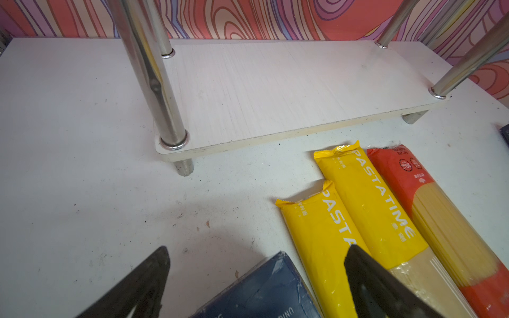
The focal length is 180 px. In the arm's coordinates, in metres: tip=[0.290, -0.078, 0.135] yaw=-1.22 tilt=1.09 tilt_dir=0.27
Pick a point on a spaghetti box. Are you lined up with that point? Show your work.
Spaghetti box: pixel (269, 293)
Where the gripper would land, going straight down: (237, 276)
Error right in the picture: about 0.018 m
Error up in the picture: about -0.014 m
Picture right, in the arm's axes = (cos(yaw), sin(yaw)) = (cos(-1.22), sin(-1.22)) = (0.344, -0.939)
Picture up, in the arm's axes = (-sin(yaw), cos(yaw)) = (0.939, 0.344)
Move = error right * picture right + error up * picture up = 0.018 * (0.344, -0.939) + (-0.014) * (0.939, 0.344) = (-0.007, -0.022) m
New position = tip + move = (0.290, -0.078) + (-0.007, -0.022) = (0.283, -0.100) m
Distance to move = sqrt((-0.007)^2 + (-0.022)^2) = 0.023 m
Lined up (within 0.02 m)? 0.023 >= 0.02, so no
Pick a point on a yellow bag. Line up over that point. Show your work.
Yellow bag: pixel (324, 232)
Where the gripper would land, going straight down: (237, 276)
Error right in the picture: about 0.097 m
Error up in the picture: about 0.038 m
Picture right, in the arm's axes = (cos(yaw), sin(yaw)) = (cos(-1.22), sin(-1.22)) = (0.344, -0.939)
Picture up, in the arm's axes = (-sin(yaw), cos(yaw)) = (0.939, 0.344)
Move = error right * picture right + error up * picture up = 0.097 * (0.344, -0.939) + 0.038 * (0.939, 0.344) = (0.069, -0.078) m
New position = tip + move = (0.290, -0.078) + (0.069, -0.078) = (0.359, -0.156) m
Distance to move = sqrt(0.069^2 + (-0.078)^2) = 0.104 m
Lined up already (within 0.02 m)? 0.104 >= 0.02, so no
